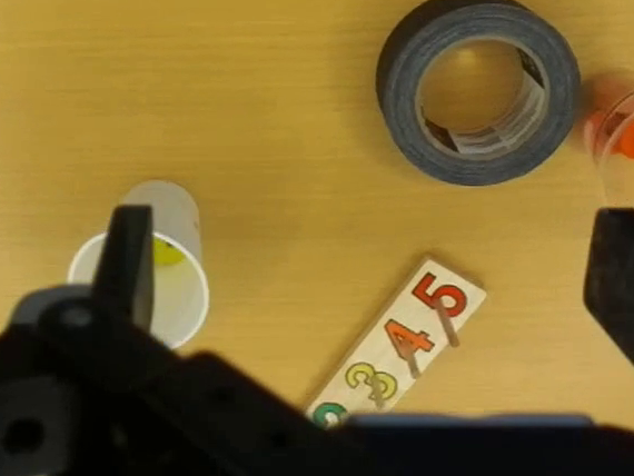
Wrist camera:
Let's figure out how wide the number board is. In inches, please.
I'd say 2.1 inches.
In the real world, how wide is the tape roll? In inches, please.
5.0 inches, roughly.
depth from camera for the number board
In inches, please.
Maybe 24.3 inches.
